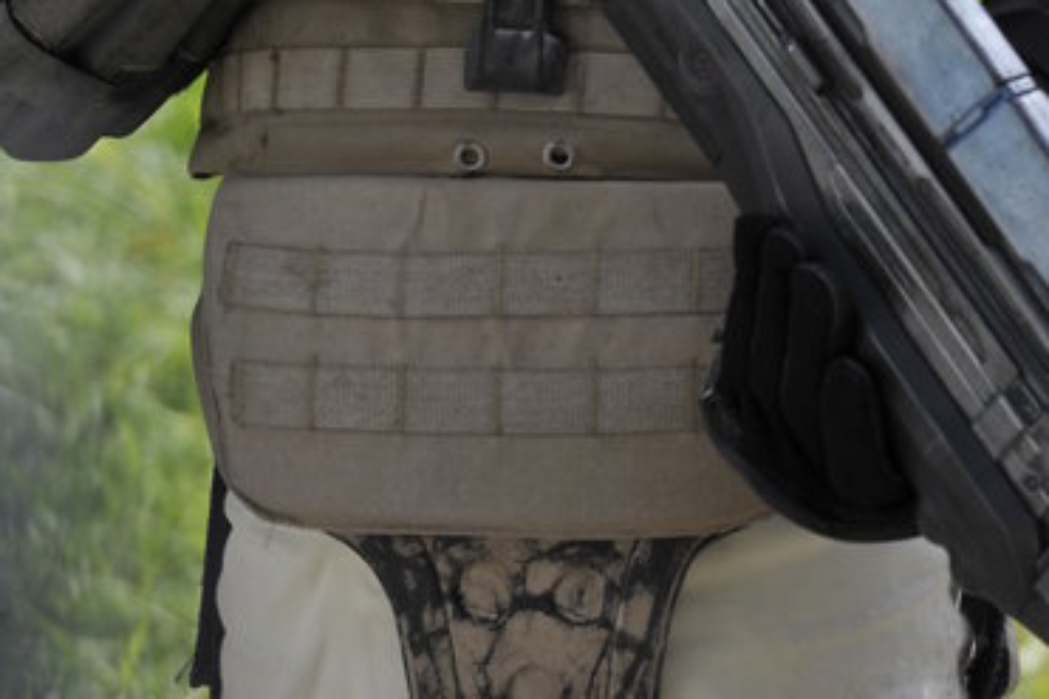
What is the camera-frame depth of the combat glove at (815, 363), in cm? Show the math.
Edge pixels: (741, 218), (863, 544)
True size parallel to the image plane ≈ 14.1 cm
Size in pixels = √((863 - 741)² + (544 - 218)²) = 348 px
Focal length ≈ 11850 px
Depth = focal length · true size / size in pixels = 11850 · 14.1 / 348 = 480.1 cm
